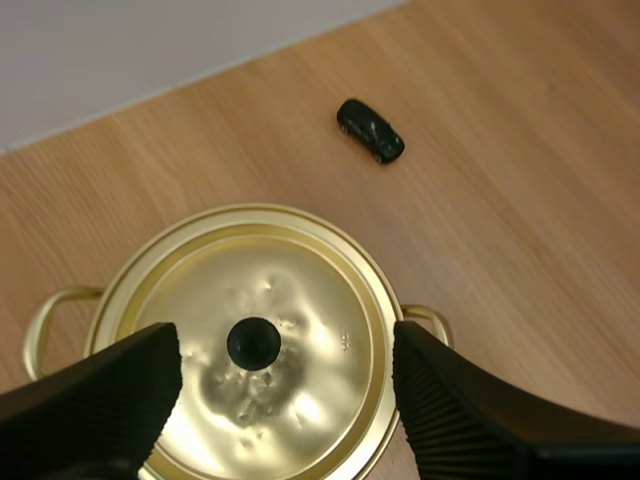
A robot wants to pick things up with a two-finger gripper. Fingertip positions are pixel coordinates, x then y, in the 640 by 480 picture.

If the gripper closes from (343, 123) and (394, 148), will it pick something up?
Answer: No

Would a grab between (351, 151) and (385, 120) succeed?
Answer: Yes

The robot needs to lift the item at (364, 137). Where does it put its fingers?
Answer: [[346, 158], [395, 120]]

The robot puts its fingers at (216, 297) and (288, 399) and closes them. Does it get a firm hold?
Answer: Yes

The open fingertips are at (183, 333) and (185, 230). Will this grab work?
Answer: No

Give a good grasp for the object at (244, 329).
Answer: [[257, 292], [260, 403]]

